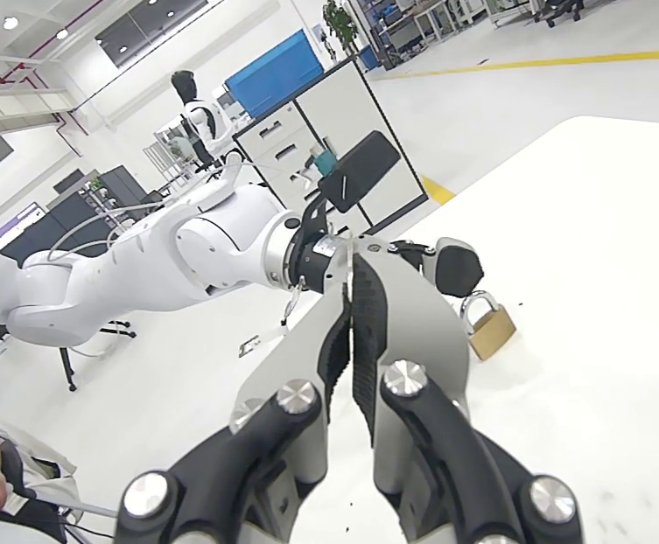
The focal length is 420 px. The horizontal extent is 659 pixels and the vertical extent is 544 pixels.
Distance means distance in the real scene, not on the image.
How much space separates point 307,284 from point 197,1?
22.416ft

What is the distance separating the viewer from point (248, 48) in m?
5.967

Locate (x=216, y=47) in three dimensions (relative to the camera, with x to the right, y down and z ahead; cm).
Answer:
(-151.0, -314.5, 589.8)

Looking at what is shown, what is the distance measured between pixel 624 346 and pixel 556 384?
56mm

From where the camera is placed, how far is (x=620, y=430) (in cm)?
25.7

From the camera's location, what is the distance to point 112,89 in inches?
229.38

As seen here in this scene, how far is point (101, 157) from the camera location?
597.7 centimetres

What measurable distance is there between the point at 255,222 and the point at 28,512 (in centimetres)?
127.2

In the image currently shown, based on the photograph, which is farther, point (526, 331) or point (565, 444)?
point (526, 331)

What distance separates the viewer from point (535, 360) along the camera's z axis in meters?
0.338

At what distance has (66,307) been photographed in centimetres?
50.8

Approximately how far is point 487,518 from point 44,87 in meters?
7.471

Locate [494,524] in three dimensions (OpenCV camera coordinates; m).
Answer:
(0.026, 0.038, 0.060)

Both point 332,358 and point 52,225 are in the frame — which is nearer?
point 332,358

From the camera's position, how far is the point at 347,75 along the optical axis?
191.7cm

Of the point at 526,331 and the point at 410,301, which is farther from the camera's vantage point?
the point at 526,331

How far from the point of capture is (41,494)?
3.833 ft
